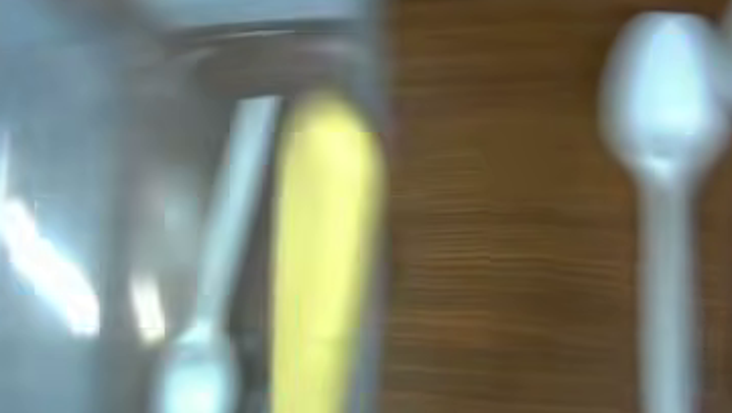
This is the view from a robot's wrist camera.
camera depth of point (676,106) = 281 mm
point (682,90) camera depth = 282 mm
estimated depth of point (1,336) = 311 mm
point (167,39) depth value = 315 mm
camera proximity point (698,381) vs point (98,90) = Point (698,381)
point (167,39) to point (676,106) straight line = 226 mm
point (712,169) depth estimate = 277 mm
